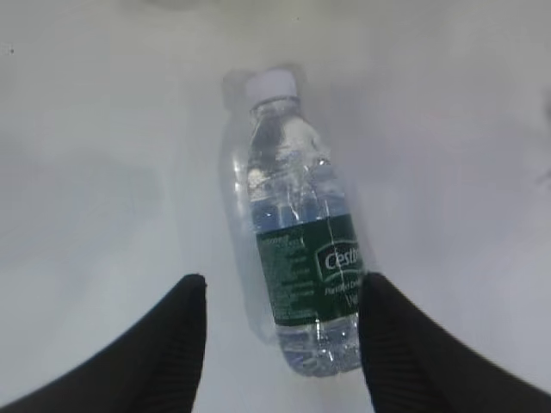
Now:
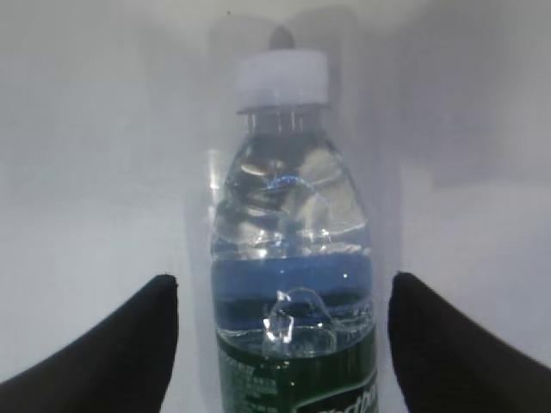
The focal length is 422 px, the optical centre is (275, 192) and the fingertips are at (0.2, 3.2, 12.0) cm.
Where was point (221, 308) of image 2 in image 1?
[256, 211]
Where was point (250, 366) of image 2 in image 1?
[285, 236]
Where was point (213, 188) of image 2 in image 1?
[236, 170]
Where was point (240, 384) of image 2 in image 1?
[281, 251]
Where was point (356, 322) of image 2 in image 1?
[338, 199]
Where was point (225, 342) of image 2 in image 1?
[264, 233]
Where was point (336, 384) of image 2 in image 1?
[336, 236]
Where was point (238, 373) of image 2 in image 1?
[278, 245]
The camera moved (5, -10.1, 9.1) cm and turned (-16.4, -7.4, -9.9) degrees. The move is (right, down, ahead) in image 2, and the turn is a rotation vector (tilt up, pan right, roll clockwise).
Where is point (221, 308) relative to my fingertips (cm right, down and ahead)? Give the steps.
In image 1: (256, 211)
Lens distortion: small
Without the rotation = (256, 211) rotated by (16.4, 7.4, 9.9) degrees = (319, 90)
Shift in y = 90 − 308 = -218 px
Pixels from centre = 90 − 192 = -102 px
Depth = (focal length × move down − pixels from centre × move ahead) / shift = (422 × (-10.1) − (-102) × 9.1) / (-218) = (-4262.2 − (-928.2)) / (-218) = -3334 / (-218) = 15.3 cm
Right of the camera = (x − centre x) × depth / focal length = (221 − 275) × 15.3 / 422 = -2.0 cm
Down from the camera = (y − centre y) × depth / focal length = (308 − 192) × 15.3 / 422 = 4.2 cm
From the fingertips = (right, down, depth) − fingertips = (-2.0, 4.2, 15.3) − (0.2, 3.2, 12.0) = (-2.2, 1.0, 3.3) cm
Would closing now pinch that exact spot? no
